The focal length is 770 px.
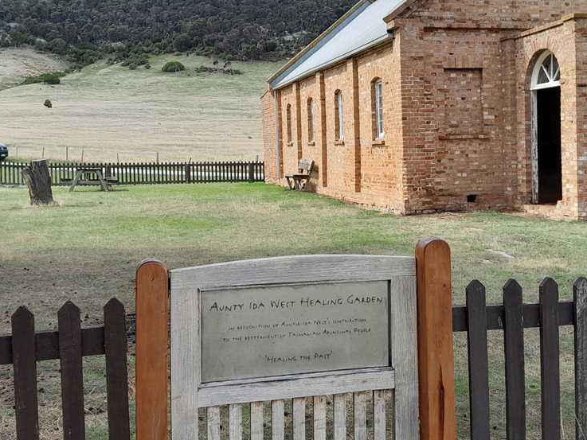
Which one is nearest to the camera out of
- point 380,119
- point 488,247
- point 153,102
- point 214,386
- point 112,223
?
point 214,386

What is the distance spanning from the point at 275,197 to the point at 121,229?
1012 centimetres

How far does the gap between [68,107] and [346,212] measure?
205ft

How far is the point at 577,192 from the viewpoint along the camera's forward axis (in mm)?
16391

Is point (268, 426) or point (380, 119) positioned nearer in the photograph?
point (268, 426)

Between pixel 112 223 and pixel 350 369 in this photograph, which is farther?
pixel 112 223

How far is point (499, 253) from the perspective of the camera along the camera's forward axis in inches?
447

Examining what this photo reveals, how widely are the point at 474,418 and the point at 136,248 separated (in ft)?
32.4

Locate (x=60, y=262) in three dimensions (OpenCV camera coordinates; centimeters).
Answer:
(-336, 60, 1139)

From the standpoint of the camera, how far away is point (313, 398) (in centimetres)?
337

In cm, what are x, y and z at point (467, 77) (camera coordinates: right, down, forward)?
(428, -351, 1857)

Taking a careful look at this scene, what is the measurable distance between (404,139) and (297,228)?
3992 mm

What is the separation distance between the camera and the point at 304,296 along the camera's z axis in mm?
3240

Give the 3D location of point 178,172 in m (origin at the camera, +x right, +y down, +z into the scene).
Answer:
(-5.66, -2.39, 38.36)

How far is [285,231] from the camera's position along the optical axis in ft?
50.2

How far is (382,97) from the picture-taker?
1982 cm

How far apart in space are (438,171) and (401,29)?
3542mm

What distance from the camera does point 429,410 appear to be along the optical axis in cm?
336

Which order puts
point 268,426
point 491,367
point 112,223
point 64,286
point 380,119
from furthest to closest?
point 380,119 → point 112,223 → point 64,286 → point 491,367 → point 268,426

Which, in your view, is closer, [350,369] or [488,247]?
[350,369]

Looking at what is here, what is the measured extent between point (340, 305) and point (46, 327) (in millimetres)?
4628

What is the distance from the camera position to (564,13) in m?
18.8

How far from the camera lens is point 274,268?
3.20 meters
